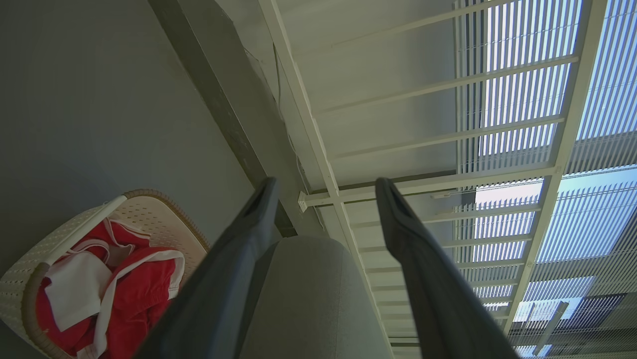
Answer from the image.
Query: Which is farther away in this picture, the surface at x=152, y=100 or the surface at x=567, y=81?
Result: The surface at x=567, y=81.
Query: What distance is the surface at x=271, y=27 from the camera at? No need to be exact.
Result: ~28 inches.
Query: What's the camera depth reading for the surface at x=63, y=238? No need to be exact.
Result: ~10 inches.
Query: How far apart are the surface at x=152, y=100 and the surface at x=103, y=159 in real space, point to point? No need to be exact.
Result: ~7 inches.
